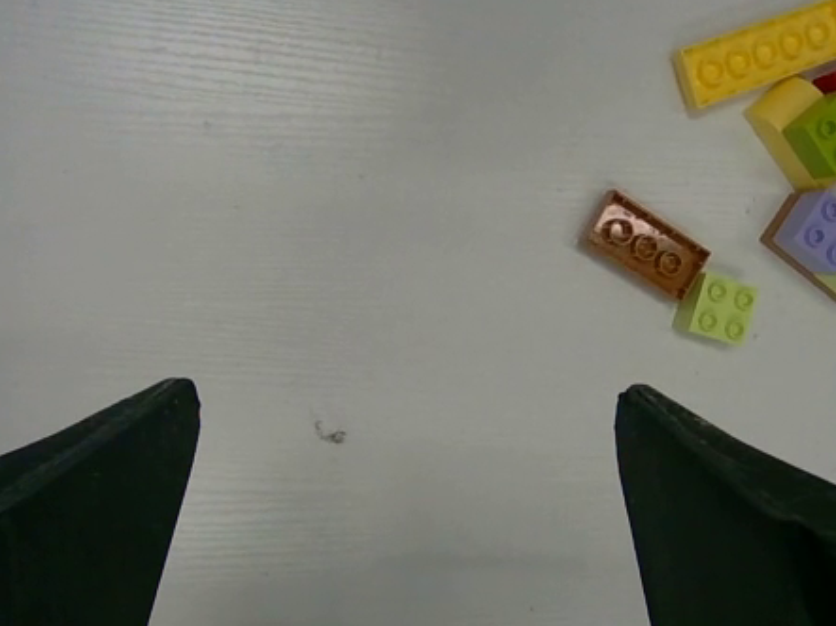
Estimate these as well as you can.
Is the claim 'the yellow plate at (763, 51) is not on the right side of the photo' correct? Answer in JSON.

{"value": "no"}

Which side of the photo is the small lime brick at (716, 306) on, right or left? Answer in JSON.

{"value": "right"}

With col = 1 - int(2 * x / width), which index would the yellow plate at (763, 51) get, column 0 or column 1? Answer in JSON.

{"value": "column 0"}

